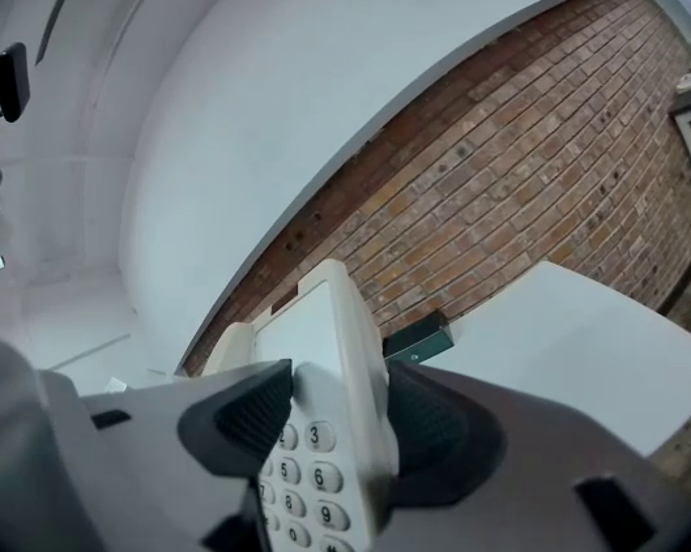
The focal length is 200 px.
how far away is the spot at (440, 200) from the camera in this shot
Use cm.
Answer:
~60.0 cm.
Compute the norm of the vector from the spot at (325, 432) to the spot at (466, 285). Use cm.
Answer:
~70.2 cm.
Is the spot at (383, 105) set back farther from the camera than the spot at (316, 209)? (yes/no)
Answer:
No.
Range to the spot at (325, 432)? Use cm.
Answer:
~8.1 cm.
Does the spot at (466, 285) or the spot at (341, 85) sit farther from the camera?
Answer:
The spot at (466, 285).
